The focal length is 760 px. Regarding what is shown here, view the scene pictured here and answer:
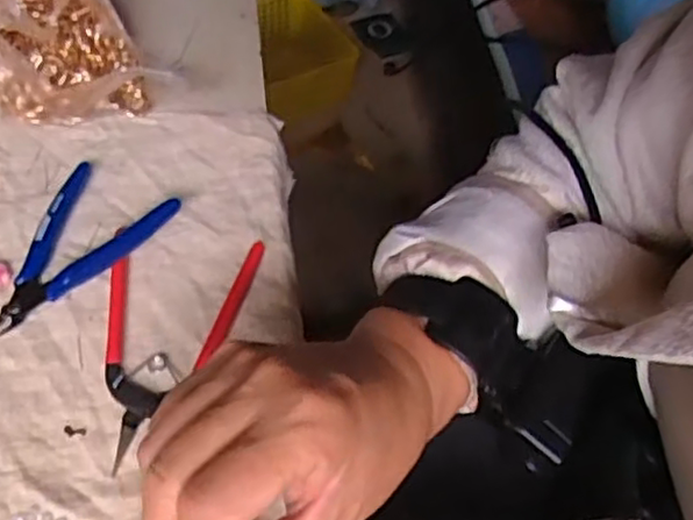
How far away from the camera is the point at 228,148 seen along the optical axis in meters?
0.508

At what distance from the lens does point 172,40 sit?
0.567m

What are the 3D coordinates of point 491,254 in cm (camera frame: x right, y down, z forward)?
(6.7, -0.3, 35.6)

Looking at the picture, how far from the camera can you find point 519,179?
392 mm

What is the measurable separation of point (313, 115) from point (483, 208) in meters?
0.856

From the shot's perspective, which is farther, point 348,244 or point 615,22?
point 348,244

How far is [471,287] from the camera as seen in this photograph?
0.349 m

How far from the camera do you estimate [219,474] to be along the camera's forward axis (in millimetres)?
245

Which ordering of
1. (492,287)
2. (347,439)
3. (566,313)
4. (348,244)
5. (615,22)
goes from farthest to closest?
1. (348,244)
2. (615,22)
3. (492,287)
4. (566,313)
5. (347,439)

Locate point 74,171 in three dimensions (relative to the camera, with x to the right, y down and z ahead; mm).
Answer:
(-169, -55, 471)

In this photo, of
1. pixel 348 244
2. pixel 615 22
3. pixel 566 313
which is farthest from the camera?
pixel 348 244

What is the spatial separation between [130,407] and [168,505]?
14.6cm

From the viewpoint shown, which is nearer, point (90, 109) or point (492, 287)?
point (492, 287)

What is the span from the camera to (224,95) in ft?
1.766

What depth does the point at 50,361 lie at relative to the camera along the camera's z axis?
404 millimetres

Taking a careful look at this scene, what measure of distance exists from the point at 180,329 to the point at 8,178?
6.26 inches

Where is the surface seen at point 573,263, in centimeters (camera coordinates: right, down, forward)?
(9.8, 0.1, 33.3)

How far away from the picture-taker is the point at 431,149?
4.076ft

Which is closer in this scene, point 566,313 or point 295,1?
point 566,313

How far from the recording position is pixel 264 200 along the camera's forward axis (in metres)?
0.480

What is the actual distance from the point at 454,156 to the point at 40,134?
83.9cm

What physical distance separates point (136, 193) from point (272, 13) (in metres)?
0.898

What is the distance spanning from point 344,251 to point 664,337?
0.889m
